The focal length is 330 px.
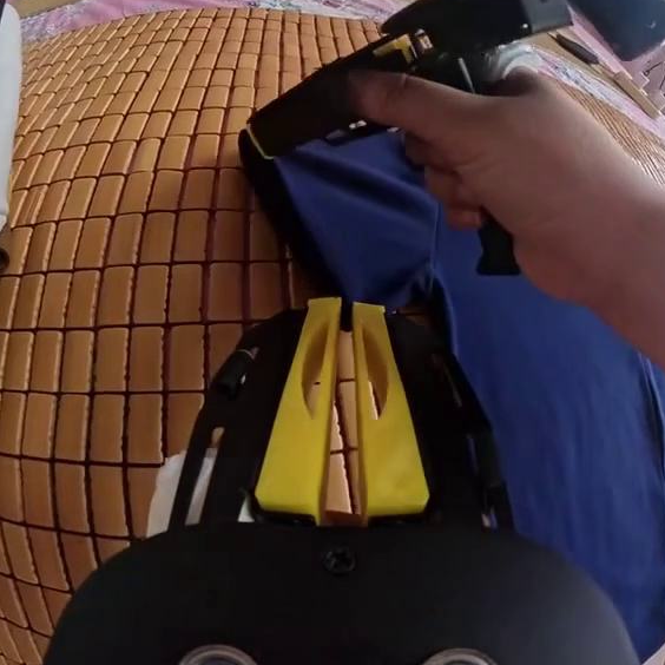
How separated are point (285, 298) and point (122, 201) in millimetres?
137

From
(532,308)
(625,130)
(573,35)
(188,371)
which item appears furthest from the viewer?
(573,35)

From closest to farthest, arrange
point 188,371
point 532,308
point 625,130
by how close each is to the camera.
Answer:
point 188,371, point 532,308, point 625,130

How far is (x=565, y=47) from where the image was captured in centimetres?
54.8

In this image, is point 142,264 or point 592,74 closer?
point 142,264

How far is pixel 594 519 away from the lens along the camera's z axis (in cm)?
17.5

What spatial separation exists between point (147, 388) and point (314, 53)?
14.86 inches

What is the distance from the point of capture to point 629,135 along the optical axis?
0.420 m

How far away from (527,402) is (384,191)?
173 mm

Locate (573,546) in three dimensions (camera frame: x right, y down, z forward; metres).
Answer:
(0.163, 0.155, 0.167)

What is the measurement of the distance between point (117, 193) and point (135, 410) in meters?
0.148

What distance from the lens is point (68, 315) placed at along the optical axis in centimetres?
16.6

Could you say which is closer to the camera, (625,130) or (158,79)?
(158,79)

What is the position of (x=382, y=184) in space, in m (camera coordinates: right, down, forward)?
(0.034, -0.101, 0.211)

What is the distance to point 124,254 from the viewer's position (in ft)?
0.597

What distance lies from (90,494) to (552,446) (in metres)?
0.279

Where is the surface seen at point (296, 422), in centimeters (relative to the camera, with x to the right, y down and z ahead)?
(-0.9, 2.2, 7.8)

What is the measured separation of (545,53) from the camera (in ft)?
1.561

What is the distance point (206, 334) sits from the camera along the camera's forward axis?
0.586 ft

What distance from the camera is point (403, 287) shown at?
19.9 cm

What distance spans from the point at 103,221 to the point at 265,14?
386mm

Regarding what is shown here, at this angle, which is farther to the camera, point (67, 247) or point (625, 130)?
point (625, 130)

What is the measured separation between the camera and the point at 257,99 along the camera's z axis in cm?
24.6
